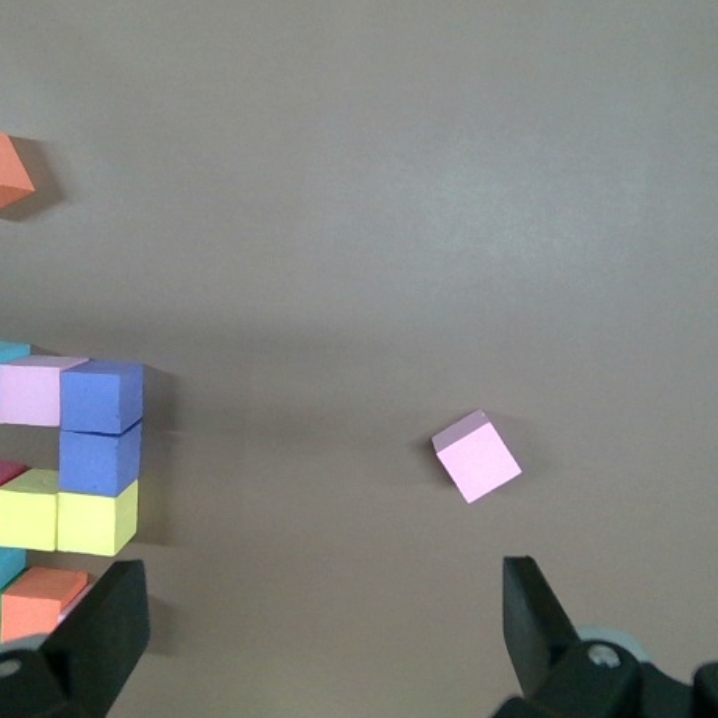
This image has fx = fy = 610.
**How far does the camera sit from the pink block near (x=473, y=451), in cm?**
57.3 centimeters

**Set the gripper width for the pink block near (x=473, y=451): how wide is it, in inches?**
2.3 inches

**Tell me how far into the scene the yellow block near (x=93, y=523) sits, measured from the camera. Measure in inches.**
23.5 inches

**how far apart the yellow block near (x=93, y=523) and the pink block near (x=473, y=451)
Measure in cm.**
38.1 centimeters

